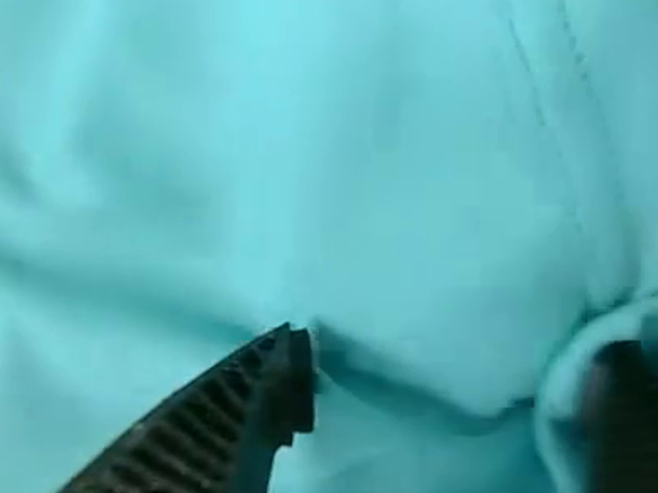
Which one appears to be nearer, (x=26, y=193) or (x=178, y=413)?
(x=178, y=413)

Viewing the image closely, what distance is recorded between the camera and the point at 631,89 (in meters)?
0.11

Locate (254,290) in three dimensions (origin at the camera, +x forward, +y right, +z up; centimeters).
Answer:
(13.6, -1.3, -0.8)

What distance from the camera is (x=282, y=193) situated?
13.1 cm

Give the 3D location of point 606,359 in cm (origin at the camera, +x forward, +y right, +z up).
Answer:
(11.0, 4.1, -1.7)

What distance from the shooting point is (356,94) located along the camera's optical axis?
0.405ft

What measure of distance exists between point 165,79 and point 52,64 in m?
0.02

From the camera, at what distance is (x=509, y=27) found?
11.2cm

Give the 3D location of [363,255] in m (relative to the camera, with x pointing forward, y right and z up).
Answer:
(0.127, 0.006, -0.002)

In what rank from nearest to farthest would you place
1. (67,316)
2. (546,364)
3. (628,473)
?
(628,473) → (546,364) → (67,316)

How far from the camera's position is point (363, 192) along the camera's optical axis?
0.13 m

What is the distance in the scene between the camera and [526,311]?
0.394ft

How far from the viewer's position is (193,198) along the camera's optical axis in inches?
5.37

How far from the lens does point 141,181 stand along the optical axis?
5.41 inches

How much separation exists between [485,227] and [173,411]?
5.5 centimetres

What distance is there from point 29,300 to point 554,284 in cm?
9.7

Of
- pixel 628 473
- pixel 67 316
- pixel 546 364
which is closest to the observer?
pixel 628 473

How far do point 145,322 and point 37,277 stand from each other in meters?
0.02

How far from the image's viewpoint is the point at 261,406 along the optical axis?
106 mm

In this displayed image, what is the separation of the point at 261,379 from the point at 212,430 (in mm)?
12

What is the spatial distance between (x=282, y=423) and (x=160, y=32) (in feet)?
0.23

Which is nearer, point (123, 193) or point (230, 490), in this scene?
point (230, 490)

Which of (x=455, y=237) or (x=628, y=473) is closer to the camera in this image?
(x=628, y=473)
